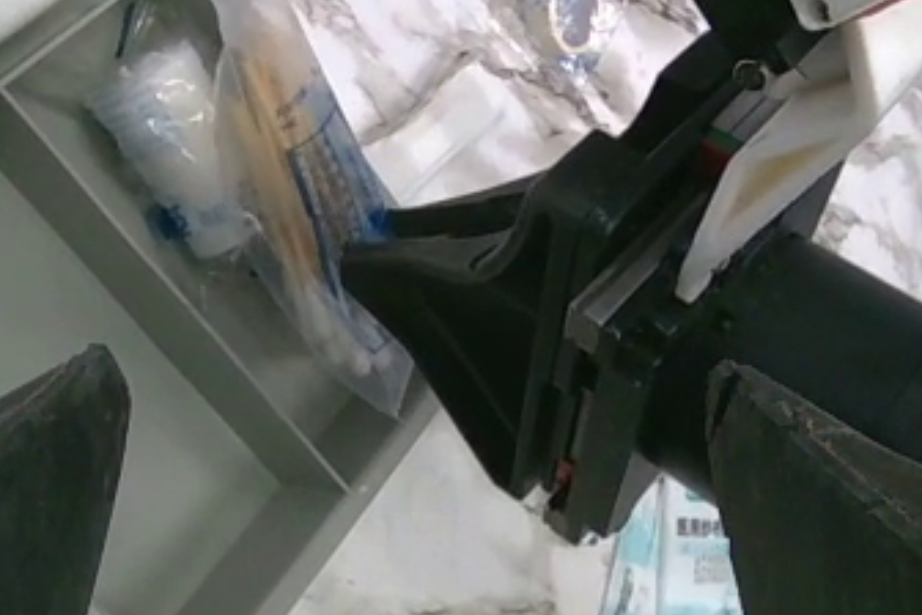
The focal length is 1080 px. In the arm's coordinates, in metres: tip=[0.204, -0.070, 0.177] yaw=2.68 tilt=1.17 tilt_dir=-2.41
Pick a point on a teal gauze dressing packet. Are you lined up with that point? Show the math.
Teal gauze dressing packet: pixel (698, 586)
Where the gripper would land if it went straight down: (3, 410)
Error right in the picture ~ 0.279 m
Error up in the picture ~ -0.070 m
Picture right, in the arm's axes = (cos(yaw), sin(yaw)) = (cos(2.68), sin(2.68)) = (-0.895, 0.445)
Picture up, in the arm's axes = (-sin(yaw), cos(yaw)) = (-0.445, -0.895)
Move = error right * picture right + error up * picture up = 0.279 * (-0.895, 0.445) + (-0.070) * (-0.445, -0.895) = (-0.219, 0.187) m
Goal = tip + move = (0.204, -0.070) + (-0.219, 0.187) = (-0.015, 0.117) m
Length of the move = sqrt((-0.219)**2 + 0.187**2) = 0.288 m
Lined up (within 0.02 m)? 0.288 >= 0.02, so no
